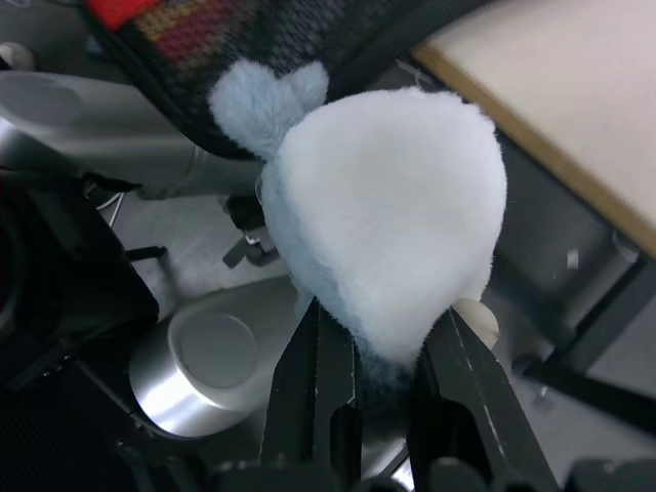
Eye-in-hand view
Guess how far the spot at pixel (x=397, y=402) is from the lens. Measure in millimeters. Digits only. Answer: 70
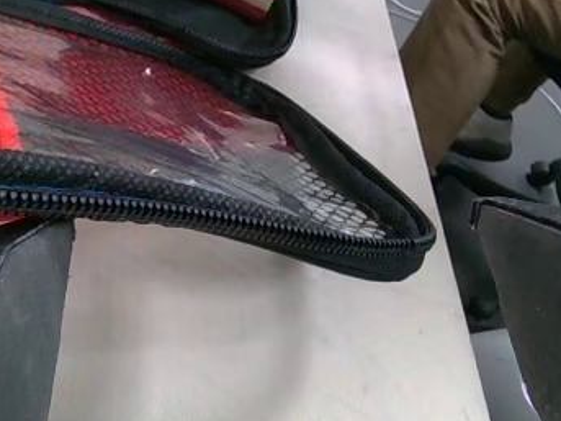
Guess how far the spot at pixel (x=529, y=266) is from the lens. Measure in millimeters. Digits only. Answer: 95
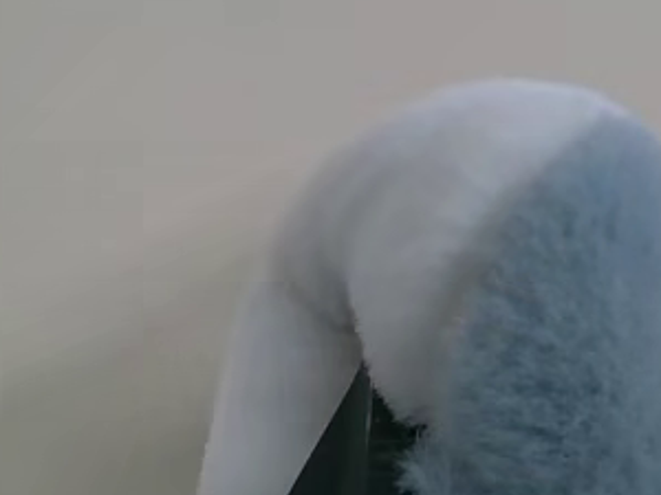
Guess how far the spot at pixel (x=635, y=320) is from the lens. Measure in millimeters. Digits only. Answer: 61
